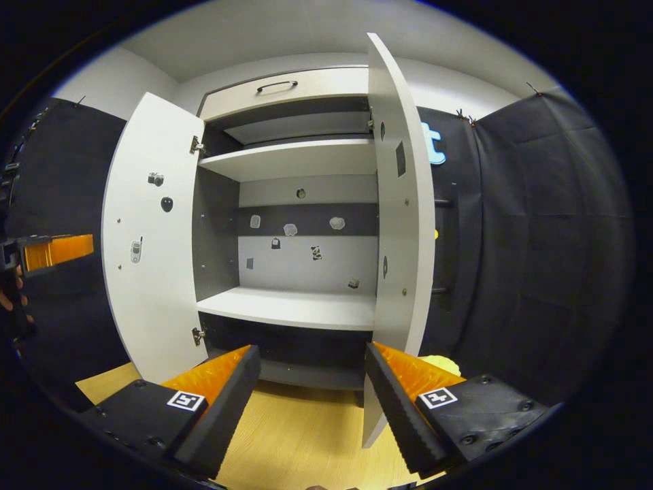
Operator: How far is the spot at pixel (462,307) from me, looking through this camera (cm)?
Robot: 85.0 cm
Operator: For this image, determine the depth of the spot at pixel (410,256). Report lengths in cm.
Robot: 19.0 cm
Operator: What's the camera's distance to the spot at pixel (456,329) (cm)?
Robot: 85.4 cm
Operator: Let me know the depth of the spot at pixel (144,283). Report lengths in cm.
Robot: 34.7 cm
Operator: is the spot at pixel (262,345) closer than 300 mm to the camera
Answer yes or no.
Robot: no
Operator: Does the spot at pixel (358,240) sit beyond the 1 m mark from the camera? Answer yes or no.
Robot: no
